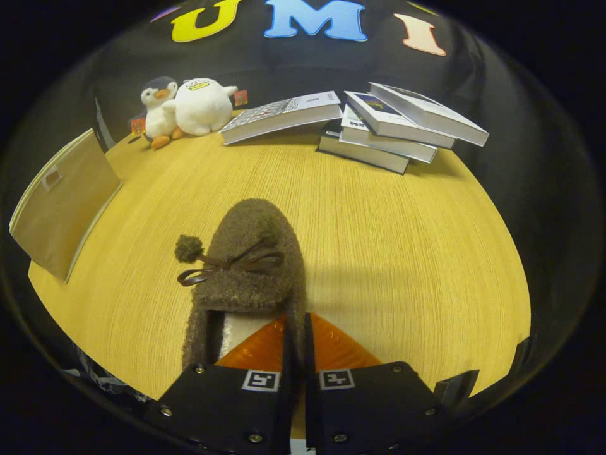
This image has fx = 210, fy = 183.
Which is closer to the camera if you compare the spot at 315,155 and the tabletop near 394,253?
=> tabletop near 394,253
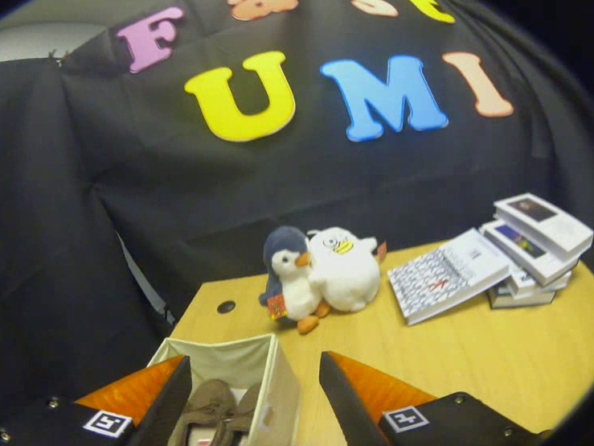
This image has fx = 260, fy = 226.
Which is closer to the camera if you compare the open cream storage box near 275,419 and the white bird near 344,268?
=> open cream storage box
